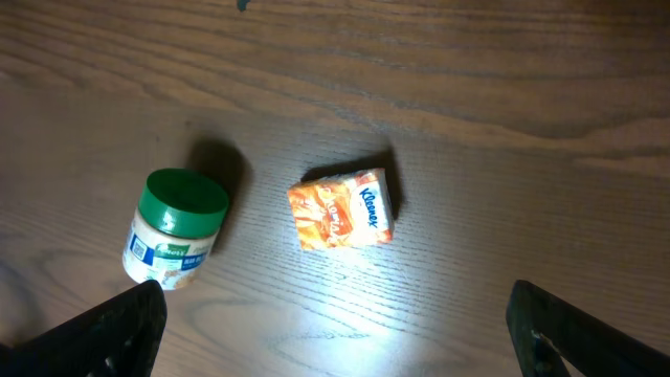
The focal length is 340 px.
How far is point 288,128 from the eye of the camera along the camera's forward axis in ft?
0.900

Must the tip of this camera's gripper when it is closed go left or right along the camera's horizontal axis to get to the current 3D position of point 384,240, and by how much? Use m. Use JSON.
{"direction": "right", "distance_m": 0.038}

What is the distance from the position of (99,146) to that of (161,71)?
0.109 m

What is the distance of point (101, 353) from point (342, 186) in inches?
7.18

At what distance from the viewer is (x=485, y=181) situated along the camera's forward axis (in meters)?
0.244

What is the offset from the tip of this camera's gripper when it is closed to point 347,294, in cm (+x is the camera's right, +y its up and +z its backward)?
(1.4, -6.0, -20.5)

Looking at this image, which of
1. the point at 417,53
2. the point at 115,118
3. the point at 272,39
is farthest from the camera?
the point at 115,118

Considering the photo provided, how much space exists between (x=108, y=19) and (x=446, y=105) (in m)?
0.295

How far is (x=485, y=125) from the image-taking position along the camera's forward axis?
0.234 meters

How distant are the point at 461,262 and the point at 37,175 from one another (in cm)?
44.1

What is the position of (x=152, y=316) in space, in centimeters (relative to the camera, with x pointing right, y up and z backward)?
(-4.9, -3.5, -9.2)

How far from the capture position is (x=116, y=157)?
0.331m

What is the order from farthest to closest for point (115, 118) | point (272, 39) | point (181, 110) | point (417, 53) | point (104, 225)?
point (104, 225), point (115, 118), point (181, 110), point (272, 39), point (417, 53)

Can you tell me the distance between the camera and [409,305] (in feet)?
0.937

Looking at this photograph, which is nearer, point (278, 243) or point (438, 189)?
point (438, 189)

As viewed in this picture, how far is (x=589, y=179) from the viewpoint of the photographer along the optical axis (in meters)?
0.225

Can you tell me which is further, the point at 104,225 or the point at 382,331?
the point at 104,225

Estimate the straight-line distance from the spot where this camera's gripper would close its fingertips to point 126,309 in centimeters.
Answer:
5.1

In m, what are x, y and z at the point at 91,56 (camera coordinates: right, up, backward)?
(-0.220, 0.120, -0.308)

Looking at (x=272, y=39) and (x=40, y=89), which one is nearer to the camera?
(x=272, y=39)

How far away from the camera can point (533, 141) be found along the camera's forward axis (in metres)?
0.229

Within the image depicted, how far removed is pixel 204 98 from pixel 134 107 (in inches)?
3.01

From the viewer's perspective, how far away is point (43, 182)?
0.368 metres

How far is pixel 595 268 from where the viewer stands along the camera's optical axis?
23.9 centimetres

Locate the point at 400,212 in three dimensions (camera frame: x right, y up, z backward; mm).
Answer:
(54, -20, -267)

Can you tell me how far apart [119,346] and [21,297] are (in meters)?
0.509

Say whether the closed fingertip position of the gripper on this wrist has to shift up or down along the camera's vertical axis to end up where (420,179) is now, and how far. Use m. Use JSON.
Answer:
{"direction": "up", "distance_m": 0.040}
